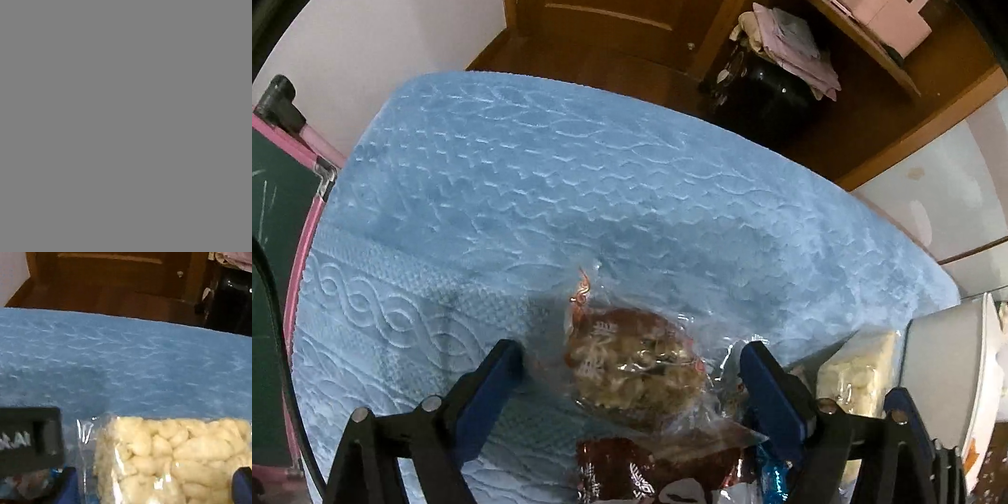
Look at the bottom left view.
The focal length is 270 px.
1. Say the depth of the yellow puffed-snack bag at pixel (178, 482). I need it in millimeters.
It's 103 mm away.
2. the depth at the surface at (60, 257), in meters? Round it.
It's 1.29 m away.
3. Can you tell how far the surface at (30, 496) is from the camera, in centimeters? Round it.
It's 14 cm away.
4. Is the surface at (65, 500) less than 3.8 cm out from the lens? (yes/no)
No
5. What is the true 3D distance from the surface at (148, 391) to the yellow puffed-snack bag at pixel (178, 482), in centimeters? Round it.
~9 cm
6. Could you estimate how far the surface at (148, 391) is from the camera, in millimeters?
The camera is 184 mm from the surface at (148, 391).
